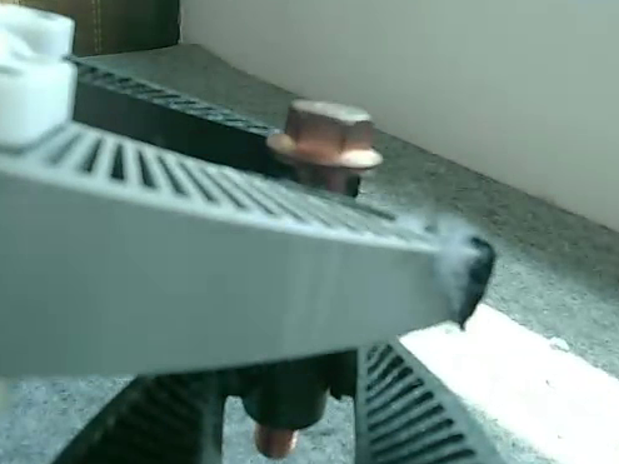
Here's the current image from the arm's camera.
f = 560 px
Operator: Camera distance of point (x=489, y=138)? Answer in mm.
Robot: 504
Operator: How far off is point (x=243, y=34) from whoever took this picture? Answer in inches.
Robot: 26.8
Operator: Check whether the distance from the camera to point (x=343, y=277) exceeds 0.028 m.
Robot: yep
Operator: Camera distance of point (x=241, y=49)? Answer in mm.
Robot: 692
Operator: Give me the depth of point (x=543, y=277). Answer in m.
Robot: 0.387
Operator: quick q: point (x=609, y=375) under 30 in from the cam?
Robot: yep
